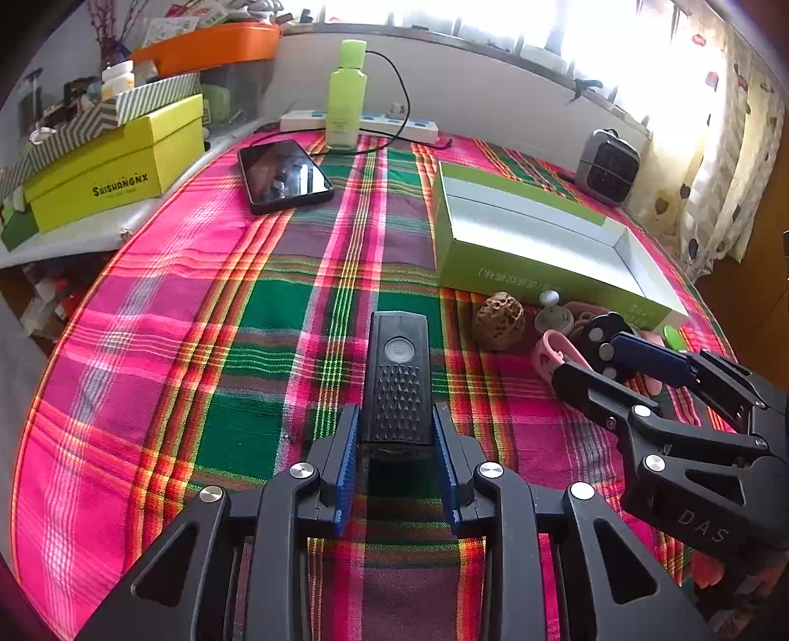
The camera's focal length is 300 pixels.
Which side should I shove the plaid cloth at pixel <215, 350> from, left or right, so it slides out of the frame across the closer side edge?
Right.
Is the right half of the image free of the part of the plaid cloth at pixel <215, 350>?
Yes.
